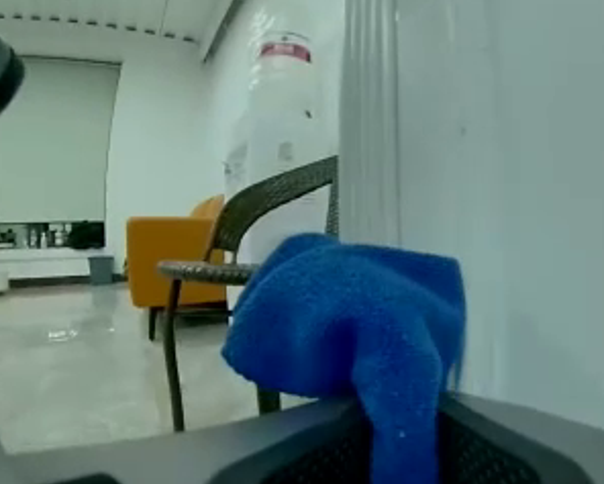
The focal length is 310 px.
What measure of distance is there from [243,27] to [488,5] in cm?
310.7

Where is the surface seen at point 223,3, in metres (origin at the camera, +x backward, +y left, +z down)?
(-2.890, 0.978, -2.450)

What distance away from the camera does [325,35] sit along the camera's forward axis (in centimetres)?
119.8

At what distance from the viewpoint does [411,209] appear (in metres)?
0.137

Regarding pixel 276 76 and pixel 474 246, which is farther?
pixel 276 76

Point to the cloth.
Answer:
[358,319]

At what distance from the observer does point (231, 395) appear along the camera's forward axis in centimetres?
88.2

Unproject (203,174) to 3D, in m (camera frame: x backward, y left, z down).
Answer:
(-3.843, 1.217, -0.801)

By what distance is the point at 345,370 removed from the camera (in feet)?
0.308

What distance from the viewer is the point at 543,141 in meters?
0.082

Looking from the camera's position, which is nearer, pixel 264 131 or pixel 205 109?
pixel 264 131

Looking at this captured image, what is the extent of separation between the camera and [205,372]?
106.0cm

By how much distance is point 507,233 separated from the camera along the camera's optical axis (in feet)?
0.314

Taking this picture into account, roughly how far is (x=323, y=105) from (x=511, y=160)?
113.7 cm

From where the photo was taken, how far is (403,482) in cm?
7.8

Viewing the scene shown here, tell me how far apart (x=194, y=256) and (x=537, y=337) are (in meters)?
1.564

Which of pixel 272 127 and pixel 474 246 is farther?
pixel 272 127

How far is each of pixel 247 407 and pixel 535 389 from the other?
854 mm
